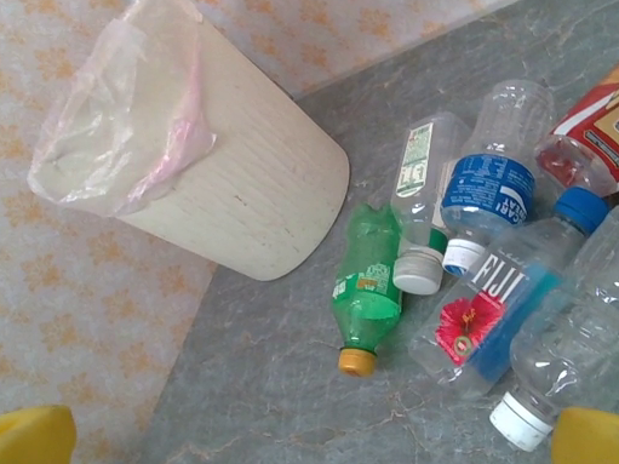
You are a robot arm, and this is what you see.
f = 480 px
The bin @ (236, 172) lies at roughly 19 inches from the camera.
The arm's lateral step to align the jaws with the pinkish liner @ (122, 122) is 7 inches left.
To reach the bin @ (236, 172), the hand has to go left.
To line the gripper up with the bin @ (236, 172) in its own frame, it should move 3 inches left and 3 inches down.
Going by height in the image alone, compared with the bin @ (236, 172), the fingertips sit lower.
